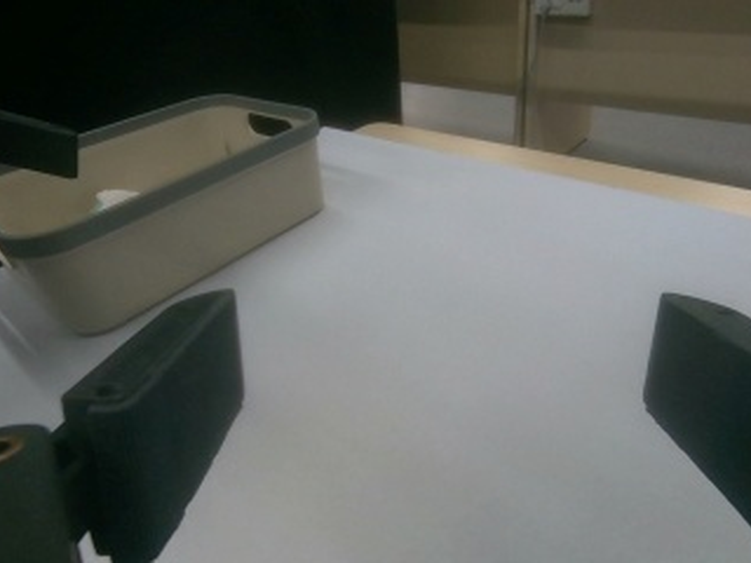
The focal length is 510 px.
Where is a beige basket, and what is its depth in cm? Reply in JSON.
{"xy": [191, 221], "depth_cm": 38.3}
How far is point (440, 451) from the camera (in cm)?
26.0
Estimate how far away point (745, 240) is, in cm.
38.7
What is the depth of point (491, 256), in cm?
40.0
